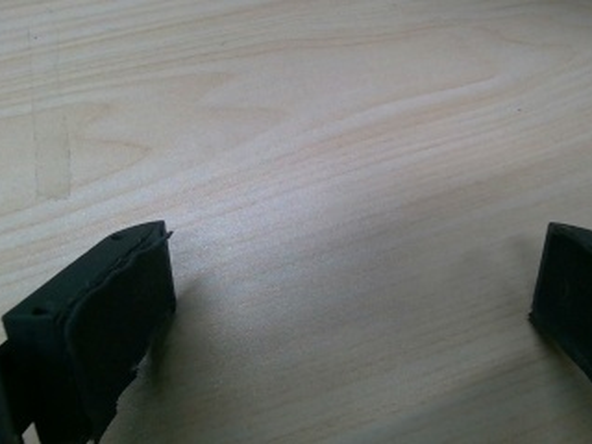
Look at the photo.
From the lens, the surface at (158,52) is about 14.8 cm away.
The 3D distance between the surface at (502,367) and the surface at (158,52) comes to 14.9 cm.
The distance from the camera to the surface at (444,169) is 12.1 cm.
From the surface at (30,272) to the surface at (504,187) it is 13.6 cm.
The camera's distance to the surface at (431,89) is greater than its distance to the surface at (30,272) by 2.4 cm.
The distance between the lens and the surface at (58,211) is 12.0 cm.
